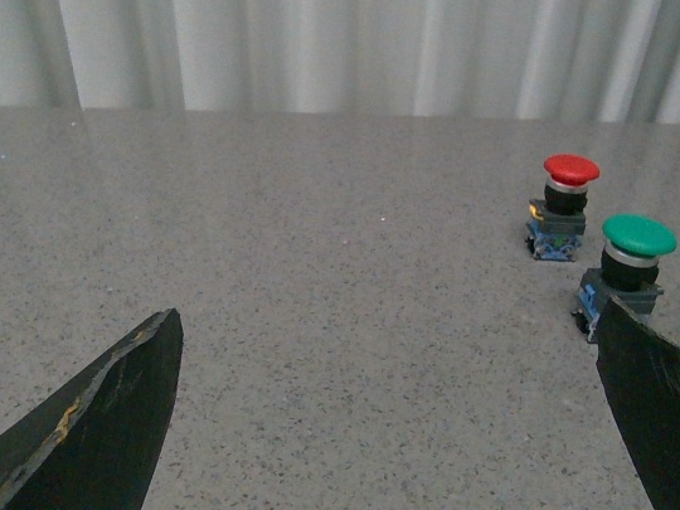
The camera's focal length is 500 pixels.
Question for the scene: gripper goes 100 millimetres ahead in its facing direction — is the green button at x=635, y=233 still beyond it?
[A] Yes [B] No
[A] Yes
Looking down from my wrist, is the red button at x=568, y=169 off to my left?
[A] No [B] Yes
[A] No
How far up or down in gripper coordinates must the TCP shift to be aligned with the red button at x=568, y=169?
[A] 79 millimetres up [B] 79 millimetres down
[B] 79 millimetres down
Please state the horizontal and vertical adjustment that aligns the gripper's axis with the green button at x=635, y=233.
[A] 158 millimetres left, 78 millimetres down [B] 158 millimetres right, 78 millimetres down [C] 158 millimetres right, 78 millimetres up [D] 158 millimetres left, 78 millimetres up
[B] 158 millimetres right, 78 millimetres down
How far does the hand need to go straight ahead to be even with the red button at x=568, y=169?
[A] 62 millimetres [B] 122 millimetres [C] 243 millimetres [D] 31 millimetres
[C] 243 millimetres
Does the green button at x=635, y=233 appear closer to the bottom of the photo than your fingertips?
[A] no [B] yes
[A] no
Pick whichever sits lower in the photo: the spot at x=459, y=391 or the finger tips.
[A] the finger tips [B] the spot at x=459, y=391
[B] the spot at x=459, y=391
